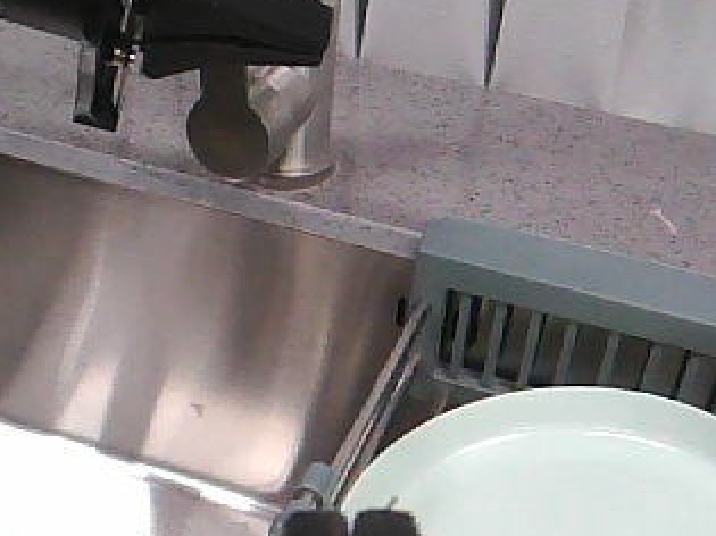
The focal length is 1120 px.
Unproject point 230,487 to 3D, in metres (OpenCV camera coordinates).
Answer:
(-0.075, 0.130, 0.657)

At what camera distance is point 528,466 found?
489 mm

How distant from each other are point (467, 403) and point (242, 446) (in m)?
0.155

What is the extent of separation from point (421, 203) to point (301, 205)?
0.200 feet

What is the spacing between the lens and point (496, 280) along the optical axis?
518mm

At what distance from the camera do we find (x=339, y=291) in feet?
1.857

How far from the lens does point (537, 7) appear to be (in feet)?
2.111

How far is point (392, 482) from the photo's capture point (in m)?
0.480

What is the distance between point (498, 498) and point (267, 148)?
0.609 ft

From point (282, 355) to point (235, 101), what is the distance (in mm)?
155

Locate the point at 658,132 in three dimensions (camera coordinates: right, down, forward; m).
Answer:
(0.170, -0.076, 0.643)

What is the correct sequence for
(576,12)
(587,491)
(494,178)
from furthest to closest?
(576,12) → (494,178) → (587,491)

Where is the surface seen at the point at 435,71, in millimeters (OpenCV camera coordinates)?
(47, -119, 687)

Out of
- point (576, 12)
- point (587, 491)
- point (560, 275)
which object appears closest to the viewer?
point (587, 491)

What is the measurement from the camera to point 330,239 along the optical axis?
55.4 cm

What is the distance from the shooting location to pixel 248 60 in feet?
1.421

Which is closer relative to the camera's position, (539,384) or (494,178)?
(539,384)

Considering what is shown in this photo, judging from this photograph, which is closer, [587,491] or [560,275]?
[587,491]

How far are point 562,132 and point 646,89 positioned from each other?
5.9 centimetres

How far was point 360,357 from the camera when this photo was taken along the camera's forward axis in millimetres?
581

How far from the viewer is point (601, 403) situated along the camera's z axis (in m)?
0.497

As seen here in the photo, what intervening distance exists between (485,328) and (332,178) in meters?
0.113

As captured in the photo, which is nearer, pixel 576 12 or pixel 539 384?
pixel 539 384
